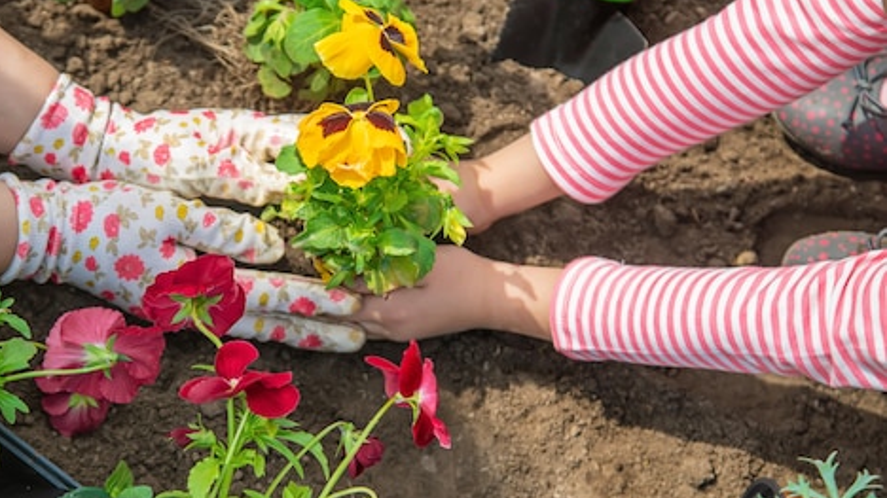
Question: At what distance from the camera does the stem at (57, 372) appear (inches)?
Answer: 37.7 in, roughly.

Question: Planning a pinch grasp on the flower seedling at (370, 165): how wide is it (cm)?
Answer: Just about 10.4 cm.

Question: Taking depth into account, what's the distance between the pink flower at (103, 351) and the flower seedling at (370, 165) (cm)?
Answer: ~17.0 cm

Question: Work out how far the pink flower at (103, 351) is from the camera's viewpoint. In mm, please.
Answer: Close to 1005 mm.

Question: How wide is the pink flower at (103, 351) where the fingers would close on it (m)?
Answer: About 0.060 m across.

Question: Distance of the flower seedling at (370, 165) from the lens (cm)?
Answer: Maybe 101.4 cm.

